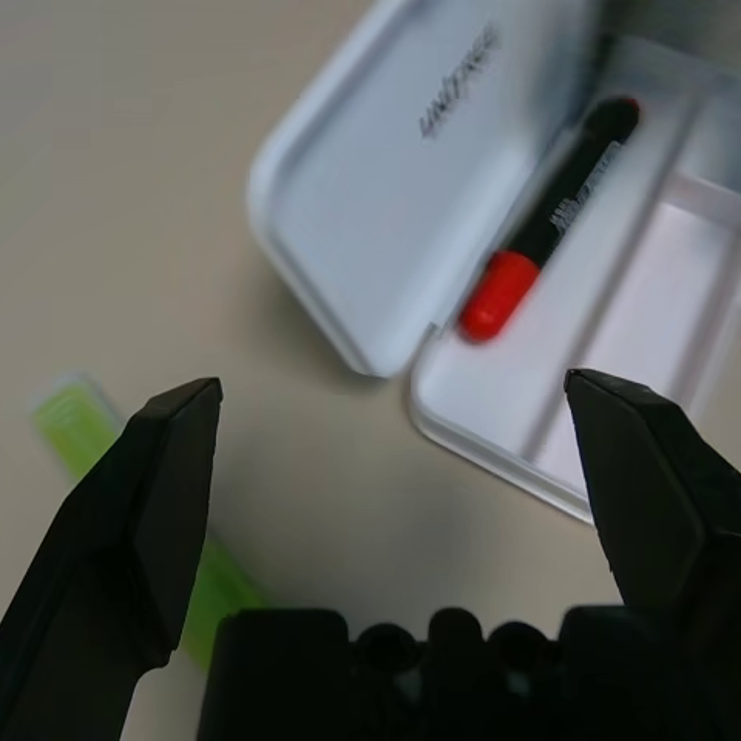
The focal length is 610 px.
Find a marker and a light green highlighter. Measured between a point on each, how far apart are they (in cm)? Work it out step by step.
Marker: pixel (519, 261), depth: about 20.5 cm
Light green highlighter: pixel (76, 420), depth: about 19.7 cm
Gap in the image plane: about 15.5 cm
Depth gap = 20.5 - 19.7 = 0.8 cm
Straight-line distance = sqrt(gap in the image plane^2 + depth gap^2) = sqrt(15.5^2 + 0.8^2) = 15.5 cm
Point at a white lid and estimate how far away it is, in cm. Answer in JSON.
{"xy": [385, 184], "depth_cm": 17.1}
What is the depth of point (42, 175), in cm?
23.7
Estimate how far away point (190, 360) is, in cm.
20.6
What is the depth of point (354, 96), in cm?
15.3
